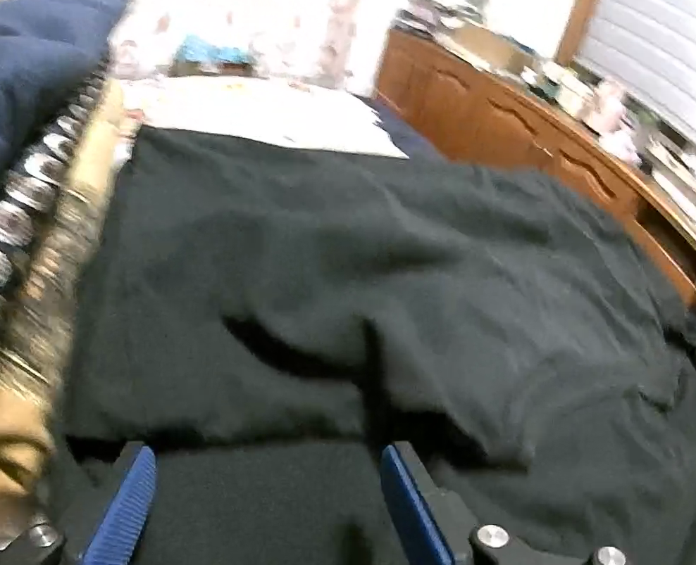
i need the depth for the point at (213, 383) Estimated at 15.3 centimeters.
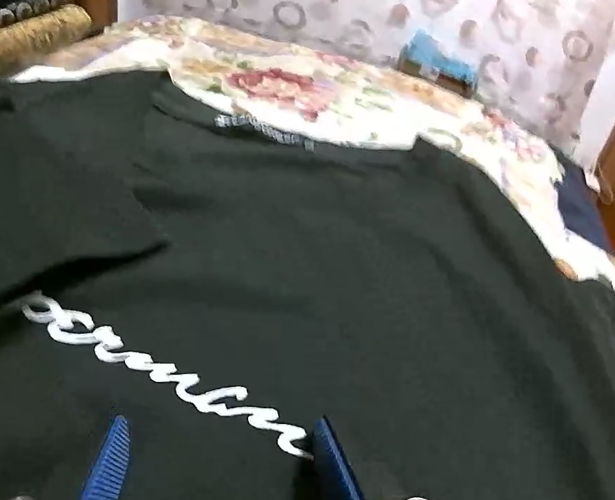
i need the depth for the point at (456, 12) Estimated at 165.1 centimeters.
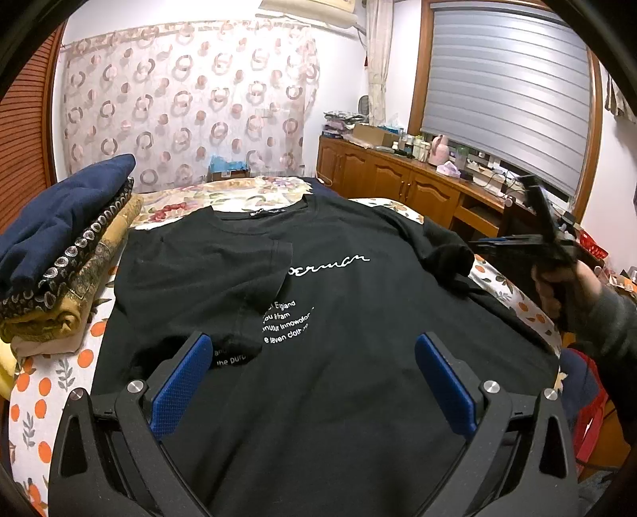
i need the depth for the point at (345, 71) Estimated at 178.4 centimeters.
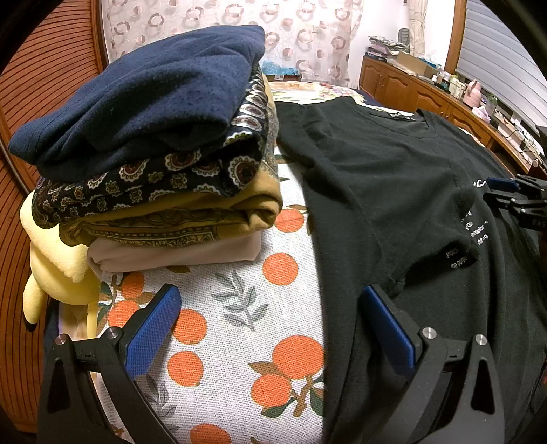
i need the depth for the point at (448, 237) Estimated at 10.4 centimeters.
